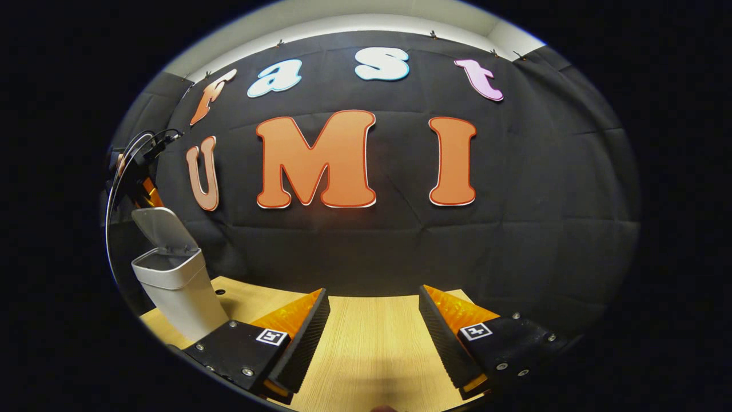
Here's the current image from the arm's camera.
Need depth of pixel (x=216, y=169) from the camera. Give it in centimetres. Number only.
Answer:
48.9
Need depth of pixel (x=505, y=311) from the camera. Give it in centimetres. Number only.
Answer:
62.6
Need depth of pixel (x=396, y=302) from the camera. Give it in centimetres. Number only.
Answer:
59.7
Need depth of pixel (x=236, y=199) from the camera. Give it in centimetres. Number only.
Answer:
51.7
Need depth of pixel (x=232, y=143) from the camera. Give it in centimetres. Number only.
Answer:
48.1
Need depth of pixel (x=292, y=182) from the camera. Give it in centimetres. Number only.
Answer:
50.6
